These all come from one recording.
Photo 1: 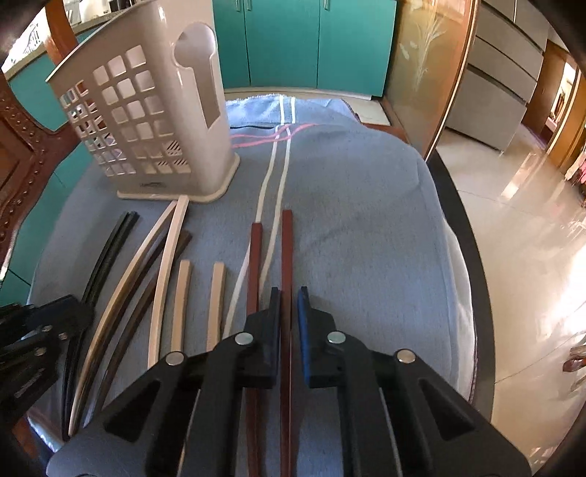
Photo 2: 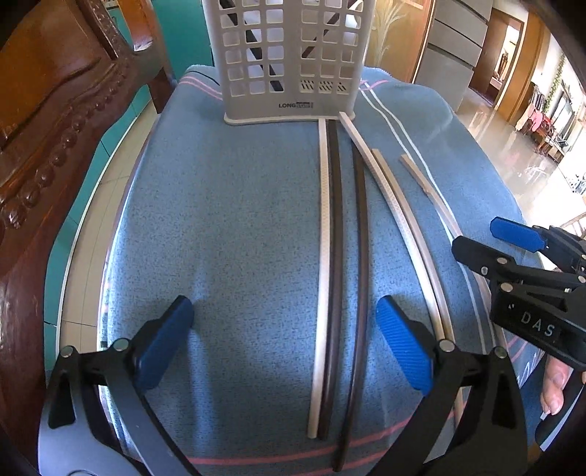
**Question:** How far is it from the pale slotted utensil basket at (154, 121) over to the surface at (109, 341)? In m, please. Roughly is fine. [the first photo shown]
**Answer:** around 0.15 m

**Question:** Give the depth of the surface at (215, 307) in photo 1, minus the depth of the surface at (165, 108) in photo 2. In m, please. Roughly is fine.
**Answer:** -0.05 m

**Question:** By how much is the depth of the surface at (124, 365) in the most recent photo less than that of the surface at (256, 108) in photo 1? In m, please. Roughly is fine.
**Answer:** 0.17 m

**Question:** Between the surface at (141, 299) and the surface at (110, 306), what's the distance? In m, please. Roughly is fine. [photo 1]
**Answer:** around 0.03 m

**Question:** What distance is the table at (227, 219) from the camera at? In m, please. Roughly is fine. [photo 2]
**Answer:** around 0.14 m

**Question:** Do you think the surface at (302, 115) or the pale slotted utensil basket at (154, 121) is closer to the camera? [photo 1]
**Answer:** the pale slotted utensil basket at (154, 121)

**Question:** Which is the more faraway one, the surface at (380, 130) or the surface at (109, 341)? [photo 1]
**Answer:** the surface at (380, 130)

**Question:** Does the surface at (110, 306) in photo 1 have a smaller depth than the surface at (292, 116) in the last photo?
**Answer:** yes

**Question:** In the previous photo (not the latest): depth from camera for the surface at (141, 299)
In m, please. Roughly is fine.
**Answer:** around 0.12 m

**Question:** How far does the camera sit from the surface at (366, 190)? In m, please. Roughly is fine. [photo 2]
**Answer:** around 0.15 m

